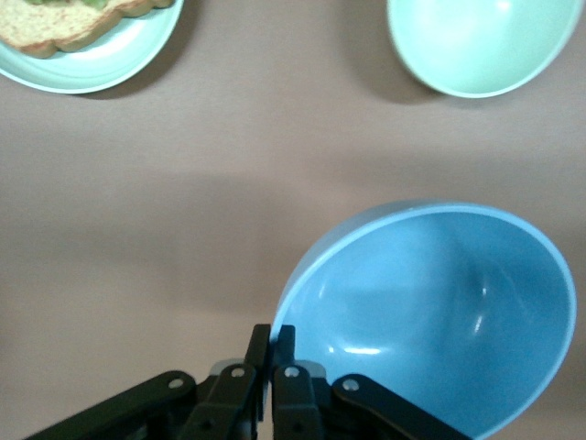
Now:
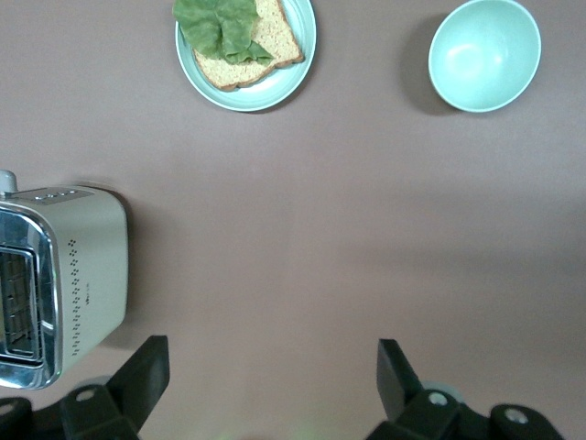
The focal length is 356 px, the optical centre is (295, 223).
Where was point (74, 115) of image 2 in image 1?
out of view
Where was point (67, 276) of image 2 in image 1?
out of view
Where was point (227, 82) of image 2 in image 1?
[31, 40]
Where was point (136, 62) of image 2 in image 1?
out of view
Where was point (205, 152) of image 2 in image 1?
[16, 165]
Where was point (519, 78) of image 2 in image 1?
[543, 41]
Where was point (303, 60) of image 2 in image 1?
[171, 2]
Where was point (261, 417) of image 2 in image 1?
out of view
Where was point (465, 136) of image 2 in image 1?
[448, 138]
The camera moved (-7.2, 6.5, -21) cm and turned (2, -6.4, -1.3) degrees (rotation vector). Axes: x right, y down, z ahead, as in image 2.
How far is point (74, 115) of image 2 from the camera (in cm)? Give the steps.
In image 1: out of view, so can't triangulate
Depth ≈ 56.0 cm
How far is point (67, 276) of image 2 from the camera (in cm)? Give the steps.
In image 1: out of view, so can't triangulate
Depth ≈ 45.2 cm
